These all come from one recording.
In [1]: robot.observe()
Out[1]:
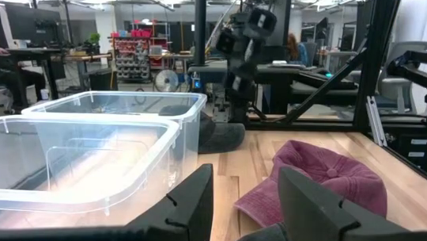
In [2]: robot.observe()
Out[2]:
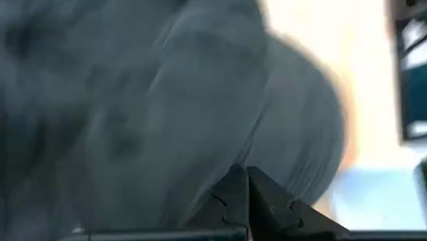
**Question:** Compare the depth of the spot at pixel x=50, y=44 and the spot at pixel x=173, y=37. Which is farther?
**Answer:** spot at pixel x=173, y=37

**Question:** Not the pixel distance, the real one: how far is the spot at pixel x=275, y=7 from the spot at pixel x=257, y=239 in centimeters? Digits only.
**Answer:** 21.0

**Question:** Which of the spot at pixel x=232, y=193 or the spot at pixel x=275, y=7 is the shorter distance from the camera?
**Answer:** spot at pixel x=232, y=193

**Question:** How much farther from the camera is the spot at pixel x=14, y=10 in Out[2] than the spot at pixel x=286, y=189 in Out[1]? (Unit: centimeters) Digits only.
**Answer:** 5.1

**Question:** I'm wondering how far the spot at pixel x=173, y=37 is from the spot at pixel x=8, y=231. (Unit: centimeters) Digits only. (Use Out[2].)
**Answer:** 13.5

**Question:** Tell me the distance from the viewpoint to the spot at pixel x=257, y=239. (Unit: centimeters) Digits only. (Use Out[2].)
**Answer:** 8.0

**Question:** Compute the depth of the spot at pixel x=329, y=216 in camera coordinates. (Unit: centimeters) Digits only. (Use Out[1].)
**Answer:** 6.3

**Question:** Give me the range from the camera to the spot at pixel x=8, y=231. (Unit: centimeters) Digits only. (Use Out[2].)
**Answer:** 11.6

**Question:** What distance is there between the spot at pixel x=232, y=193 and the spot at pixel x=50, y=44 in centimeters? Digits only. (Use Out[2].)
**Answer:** 13.5

